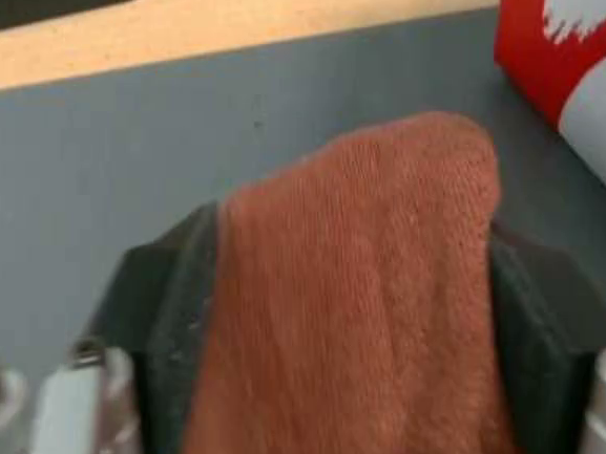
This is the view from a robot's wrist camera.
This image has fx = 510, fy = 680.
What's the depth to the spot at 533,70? 10.9 inches
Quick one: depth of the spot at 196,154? 12.8 inches
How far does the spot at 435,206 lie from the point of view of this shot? 5.0 inches
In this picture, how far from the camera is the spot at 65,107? 15.3 inches
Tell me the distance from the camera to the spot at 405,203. 5.0 inches
